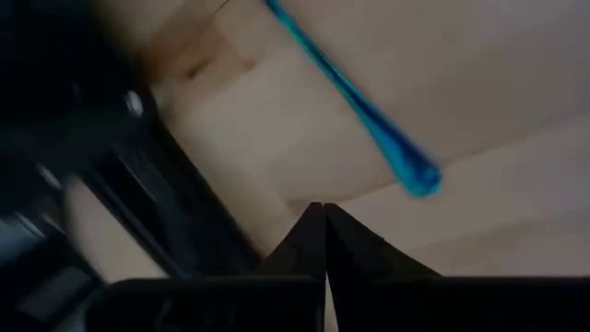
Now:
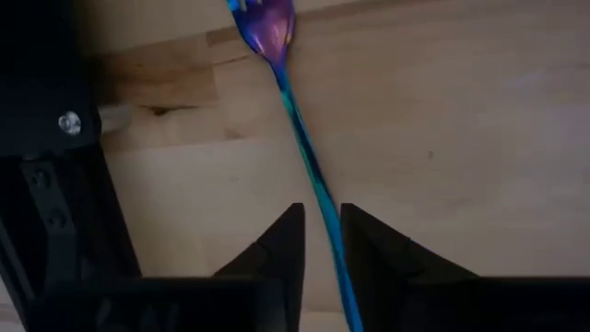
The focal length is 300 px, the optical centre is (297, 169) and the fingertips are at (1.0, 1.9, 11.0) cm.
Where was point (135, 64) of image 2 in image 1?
[161, 47]
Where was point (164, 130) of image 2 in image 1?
[200, 87]
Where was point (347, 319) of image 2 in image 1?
[403, 187]
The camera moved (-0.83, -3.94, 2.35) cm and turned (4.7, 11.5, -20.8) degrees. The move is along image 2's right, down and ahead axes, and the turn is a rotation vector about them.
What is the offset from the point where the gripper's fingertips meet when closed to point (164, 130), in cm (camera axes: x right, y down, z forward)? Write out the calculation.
Match in image 1: (200, 87)
Lens distortion: small
With the camera's turn undone = (200, 87) rotated by (-4.7, -11.5, 20.8) degrees = (167, 66)
Disparity in y = 66 - 130 = -64 px
Pixels from centre = 66 - 169 = -103 px
Depth = (focal length · move down - pixels from centre · move ahead) / disparity = (300 · (-3.94) - (-103) · 2.35) / (-64) = (-1182 - (-242.05)) / (-64) = -939.95 / (-64) = 14.7 cm
Right of the camera = (x - centre x) · depth / focal length = (164 - 297) · 14.7 / 300 = -6.5 cm
Down from the camera = (y - centre y) · depth / focal length = (130 - 169) · 14.7 / 300 = -1.9 cm
From the fingertips = (right, down, depth) - fingertips = (-6.5, -1.9, 14.7) - (1.0, 1.9, 11.0) = (-7.5, -3.8, 3.7) cm
Would the fingertips close on that exact spot? no
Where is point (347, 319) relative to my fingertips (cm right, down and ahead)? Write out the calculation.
Match in image 1: (403, 187)
Lens distortion: small
With the camera's turn undone = (403, 187) rotated by (-4.7, -11.5, 20.8) degrees = (324, 235)
Disparity in y = 235 - 319 = -84 px
Pixels from centre = 235 - 169 = 66 px
Depth = (focal length · move down - pixels from centre · move ahead) / disparity = (300 · (-3.94) - 66 · 2.35) / (-84) = (-1182 - 155.1) / (-84) = -1337.1 / (-84) = 15.9 cm
Right of the camera = (x - centre x) · depth / focal length = (347 - 297) · 15.9 / 300 = 2.6 cm
Down from the camera = (y - centre y) · depth / focal length = (319 - 169) · 15.9 / 300 = 8.0 cm
From the fingertips = (right, down, depth) - fingertips = (2.6, 8.0, 15.9) - (1.0, 1.9, 11.0) = (1.6, 6.1, 4.9) cm
Would the fingertips close on that exact spot? no
